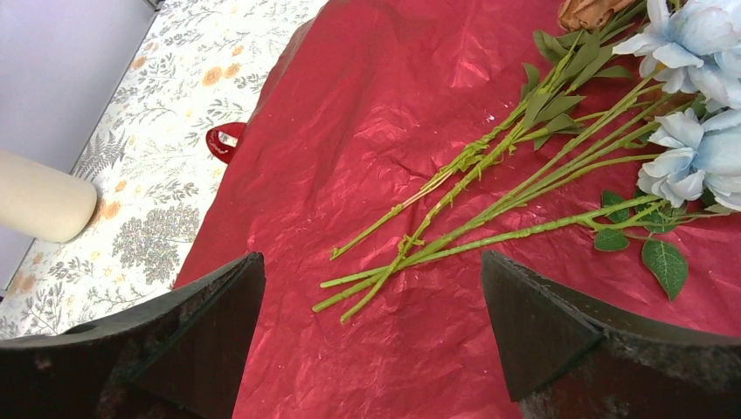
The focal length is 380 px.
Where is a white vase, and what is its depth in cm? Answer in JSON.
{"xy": [47, 198], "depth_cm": 49.5}
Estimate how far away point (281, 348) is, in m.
0.343
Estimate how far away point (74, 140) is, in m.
0.676
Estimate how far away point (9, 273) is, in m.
0.597
